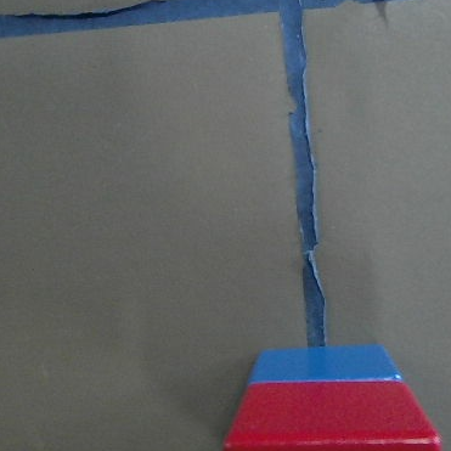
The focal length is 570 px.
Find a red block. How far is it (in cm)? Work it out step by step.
Position in the image: (302, 427)
Endpoints: (232, 427), (433, 427)
Size in pixels = 433 − 232 = 201 px
Real size ≈ 5.0 cm
Depth = focal length × real size / size in pixels = 570 × 5.0 / 201 = 14.2 cm
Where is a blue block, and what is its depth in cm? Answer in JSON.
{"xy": [381, 366], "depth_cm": 19.2}
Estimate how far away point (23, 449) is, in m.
0.223
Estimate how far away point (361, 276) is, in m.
0.228
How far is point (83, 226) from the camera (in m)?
0.230
